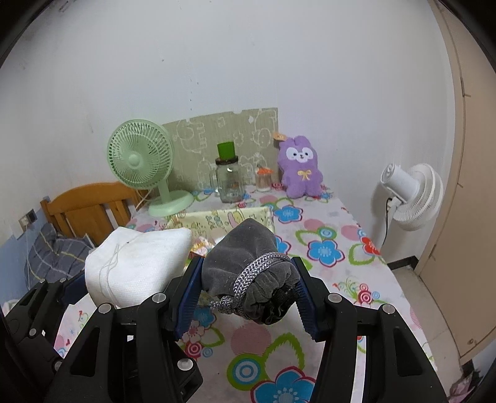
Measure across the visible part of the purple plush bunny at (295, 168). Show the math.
Actual size: about 13.0 cm
Edges: (279, 171), (318, 164)
Size in the image = sqrt((318 - 279)^2 + (171 - 164)^2) = 40 px
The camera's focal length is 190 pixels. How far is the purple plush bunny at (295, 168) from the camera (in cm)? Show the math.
Depth = focal length * actual size / size in the image = 190 * 13.0 / 40 = 61.8 cm
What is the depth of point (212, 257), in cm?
10.6
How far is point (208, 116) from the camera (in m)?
0.60
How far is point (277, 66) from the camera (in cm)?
50.1
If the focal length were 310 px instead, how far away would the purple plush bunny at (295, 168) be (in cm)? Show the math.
Depth = focal length * actual size / size in the image = 310 * 13.0 / 40 = 100.8 cm
